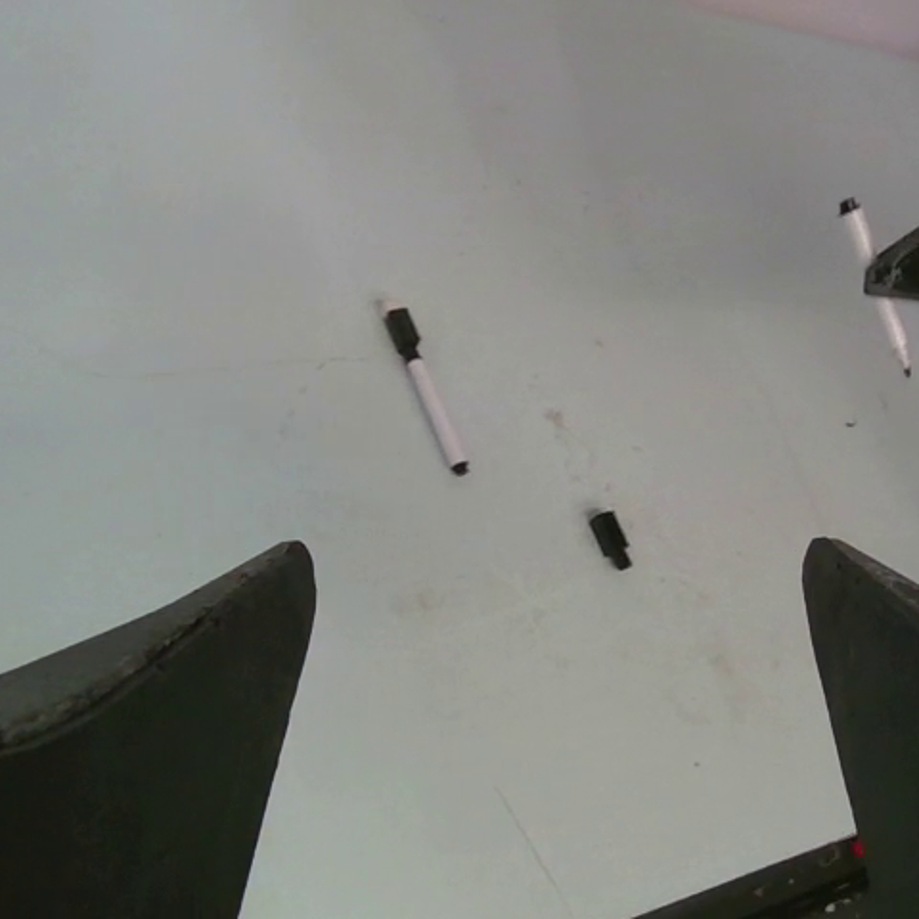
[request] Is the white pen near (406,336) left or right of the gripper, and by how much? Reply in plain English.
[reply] It's 3.6 inches to the left.
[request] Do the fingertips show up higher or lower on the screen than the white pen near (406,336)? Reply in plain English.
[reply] The fingertips are lower in the image.
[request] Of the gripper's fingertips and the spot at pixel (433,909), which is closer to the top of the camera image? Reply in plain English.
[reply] The gripper's fingertips are nearer the top of the camera image than the spot at pixel (433,909).
